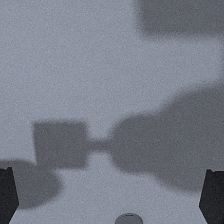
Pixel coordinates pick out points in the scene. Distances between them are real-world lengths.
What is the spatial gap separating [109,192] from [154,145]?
0.049 metres

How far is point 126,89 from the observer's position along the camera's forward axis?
0.117 m

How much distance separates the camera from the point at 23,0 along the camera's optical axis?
0.100m

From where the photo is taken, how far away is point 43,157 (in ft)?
0.435

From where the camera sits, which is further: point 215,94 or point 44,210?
point 44,210

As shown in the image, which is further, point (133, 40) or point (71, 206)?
point (71, 206)

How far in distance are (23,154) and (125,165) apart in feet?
0.227

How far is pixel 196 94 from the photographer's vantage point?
11.9cm

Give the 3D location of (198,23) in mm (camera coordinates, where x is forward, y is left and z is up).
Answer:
(105, -46, 48)

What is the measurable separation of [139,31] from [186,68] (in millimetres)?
35

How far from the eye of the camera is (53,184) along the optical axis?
0.462 feet

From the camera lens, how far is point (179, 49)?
11.0 centimetres

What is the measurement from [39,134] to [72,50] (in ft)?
0.189

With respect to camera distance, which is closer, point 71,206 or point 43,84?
point 43,84

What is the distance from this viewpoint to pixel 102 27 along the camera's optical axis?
10.5 cm

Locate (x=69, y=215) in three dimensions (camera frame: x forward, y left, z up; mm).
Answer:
(151, 32, -79)

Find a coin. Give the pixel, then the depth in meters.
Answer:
(128, 223), 0.152 meters

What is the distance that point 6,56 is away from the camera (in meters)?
0.109
